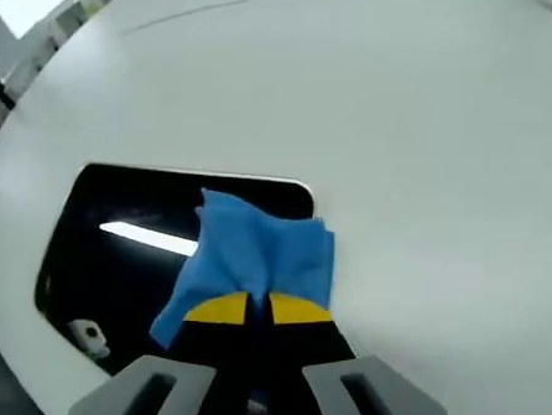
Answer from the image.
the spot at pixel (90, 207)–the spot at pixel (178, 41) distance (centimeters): 25
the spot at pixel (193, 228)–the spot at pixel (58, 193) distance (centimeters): 19
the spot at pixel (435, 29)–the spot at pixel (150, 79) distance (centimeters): 34
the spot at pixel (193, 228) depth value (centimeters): 16
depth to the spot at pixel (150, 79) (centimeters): 25
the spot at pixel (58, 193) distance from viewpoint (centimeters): 21
